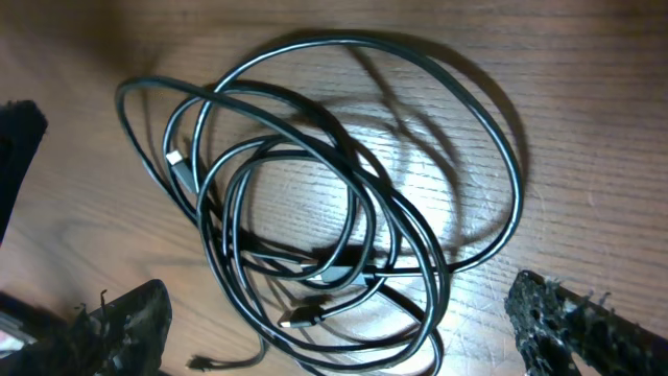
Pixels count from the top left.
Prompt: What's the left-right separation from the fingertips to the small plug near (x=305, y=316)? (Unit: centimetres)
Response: left by 1.7cm

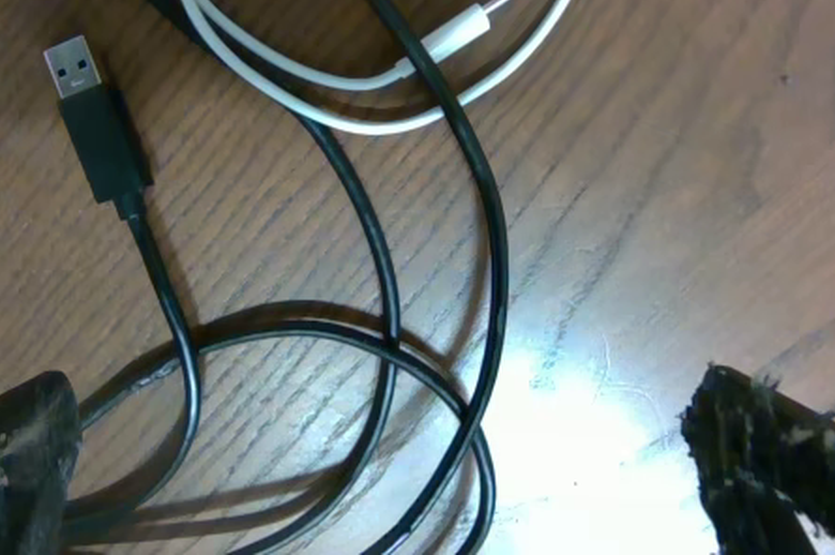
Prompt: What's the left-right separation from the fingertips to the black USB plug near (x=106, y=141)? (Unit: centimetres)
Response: left by 6.6cm

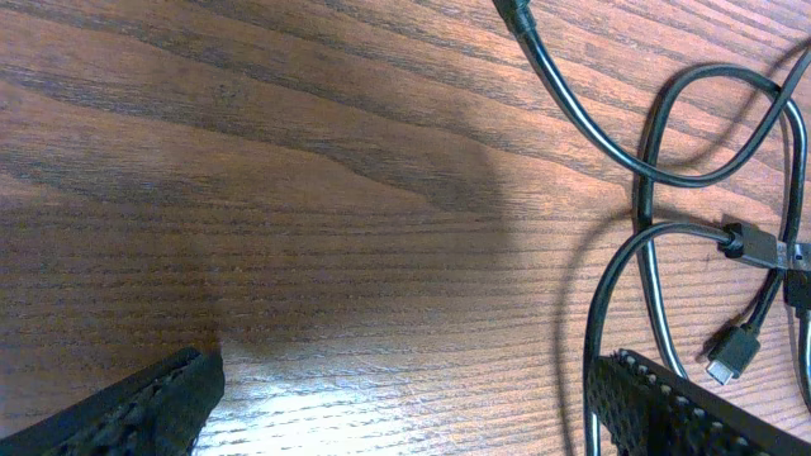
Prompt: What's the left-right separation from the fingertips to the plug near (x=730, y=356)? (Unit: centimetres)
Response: right by 13.5cm

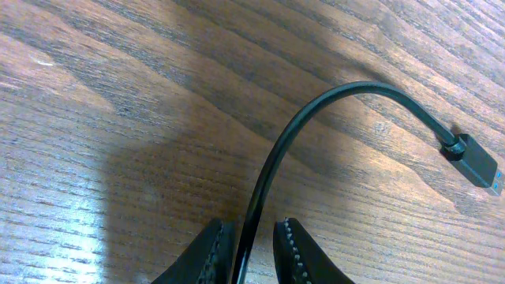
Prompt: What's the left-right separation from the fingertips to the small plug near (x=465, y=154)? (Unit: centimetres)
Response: right by 10.3cm

